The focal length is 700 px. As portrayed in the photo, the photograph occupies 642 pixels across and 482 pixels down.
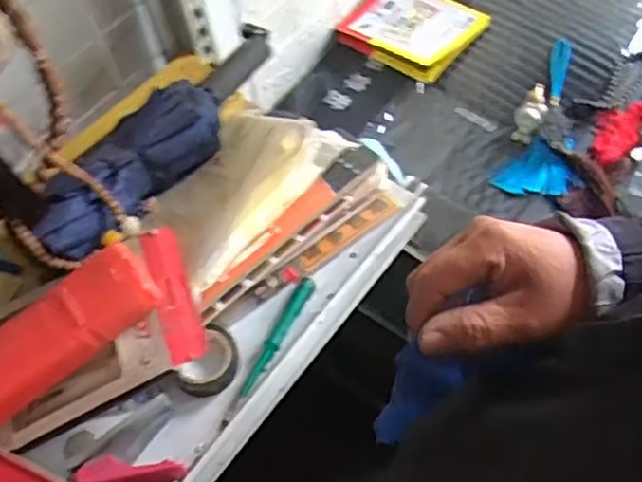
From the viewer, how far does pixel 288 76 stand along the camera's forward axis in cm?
109.4

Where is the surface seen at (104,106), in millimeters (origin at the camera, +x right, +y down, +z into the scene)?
(-222, -138, 730)

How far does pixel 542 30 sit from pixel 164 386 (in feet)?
2.505

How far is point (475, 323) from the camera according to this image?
0.401 m

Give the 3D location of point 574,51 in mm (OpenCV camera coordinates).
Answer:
(356, -266, 970)

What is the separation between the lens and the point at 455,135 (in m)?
1.008

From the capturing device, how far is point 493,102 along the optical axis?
1.022 meters

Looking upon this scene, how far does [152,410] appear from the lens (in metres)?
0.607

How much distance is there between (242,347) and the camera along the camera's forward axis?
25.20 inches

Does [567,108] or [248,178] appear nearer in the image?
[248,178]

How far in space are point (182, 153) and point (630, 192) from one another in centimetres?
60.0

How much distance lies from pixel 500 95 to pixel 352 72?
9.42 inches

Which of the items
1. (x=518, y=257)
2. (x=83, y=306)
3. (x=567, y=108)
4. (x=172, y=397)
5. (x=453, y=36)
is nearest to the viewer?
(x=518, y=257)

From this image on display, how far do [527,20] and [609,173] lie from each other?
0.276 metres

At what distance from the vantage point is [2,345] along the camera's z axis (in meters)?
0.579

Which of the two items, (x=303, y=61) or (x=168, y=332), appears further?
(x=303, y=61)

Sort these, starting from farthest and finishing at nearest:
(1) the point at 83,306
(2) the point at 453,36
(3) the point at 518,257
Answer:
(2) the point at 453,36, (1) the point at 83,306, (3) the point at 518,257

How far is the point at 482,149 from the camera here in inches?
38.43

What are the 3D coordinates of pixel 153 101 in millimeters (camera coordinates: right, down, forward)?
(-164, -136, 691)

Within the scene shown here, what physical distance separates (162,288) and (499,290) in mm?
295

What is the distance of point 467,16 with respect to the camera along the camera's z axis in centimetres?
106.0

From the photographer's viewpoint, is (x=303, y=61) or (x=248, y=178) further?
(x=303, y=61)

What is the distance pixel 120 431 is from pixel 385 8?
0.813 meters
